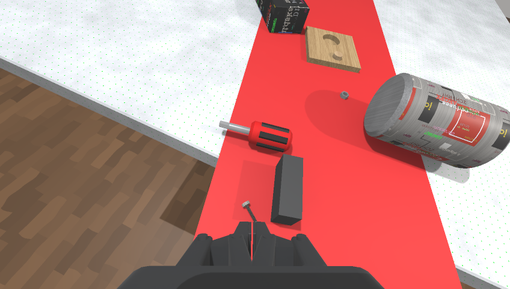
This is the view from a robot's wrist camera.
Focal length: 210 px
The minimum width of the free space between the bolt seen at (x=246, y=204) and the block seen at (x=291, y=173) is 1.2 cm.
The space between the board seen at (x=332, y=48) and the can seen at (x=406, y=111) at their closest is 7.2 cm.
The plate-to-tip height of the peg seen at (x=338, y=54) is 0.6 cm.
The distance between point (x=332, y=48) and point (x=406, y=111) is 17.9 cm.
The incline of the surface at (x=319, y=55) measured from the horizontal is 0°.
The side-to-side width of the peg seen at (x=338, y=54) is 1.3 cm.
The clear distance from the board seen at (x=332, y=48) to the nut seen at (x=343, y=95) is 5.4 cm.
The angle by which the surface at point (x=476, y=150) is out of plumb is 20°.
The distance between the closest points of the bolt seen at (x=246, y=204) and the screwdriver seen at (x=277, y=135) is 5.5 cm.
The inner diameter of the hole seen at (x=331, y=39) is 3.0 cm.
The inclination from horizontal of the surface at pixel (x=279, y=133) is 6°.
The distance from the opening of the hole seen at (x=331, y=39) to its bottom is 0.8 cm.
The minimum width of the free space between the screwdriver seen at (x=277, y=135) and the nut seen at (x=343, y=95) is 11.4 cm.
